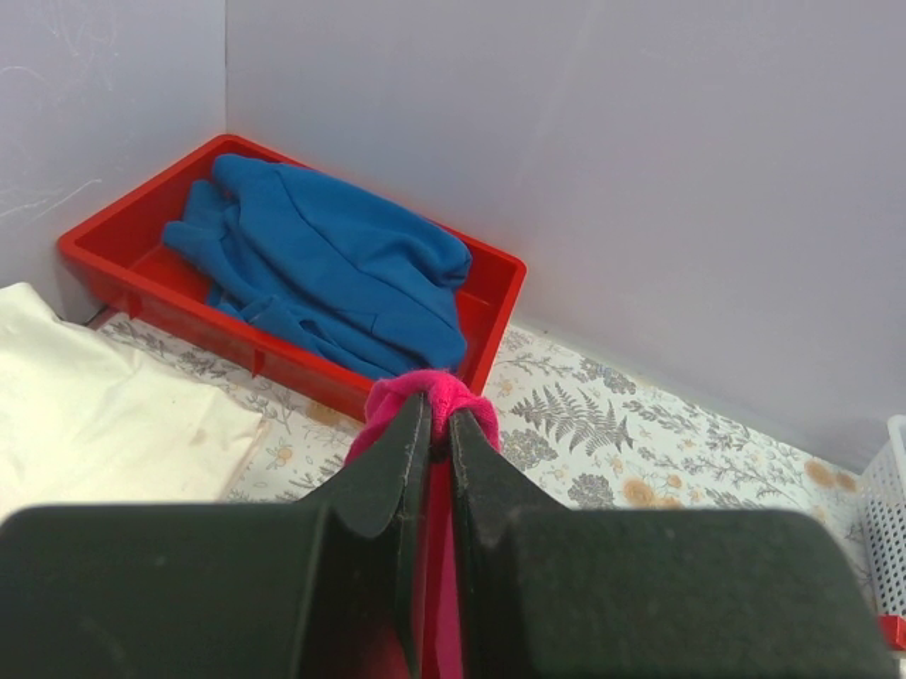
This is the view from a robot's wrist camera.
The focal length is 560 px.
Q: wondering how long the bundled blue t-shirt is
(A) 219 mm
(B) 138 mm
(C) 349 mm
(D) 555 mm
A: C
